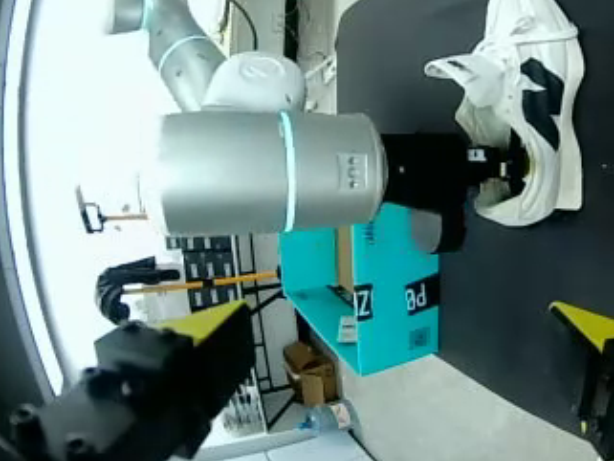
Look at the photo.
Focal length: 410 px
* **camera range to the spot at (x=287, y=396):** 385 centimeters
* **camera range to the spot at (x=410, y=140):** 33 centimeters
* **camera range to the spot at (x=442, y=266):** 63 centimeters
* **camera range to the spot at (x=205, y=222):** 30 centimeters
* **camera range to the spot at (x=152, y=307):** 290 centimeters
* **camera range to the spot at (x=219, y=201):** 29 centimeters
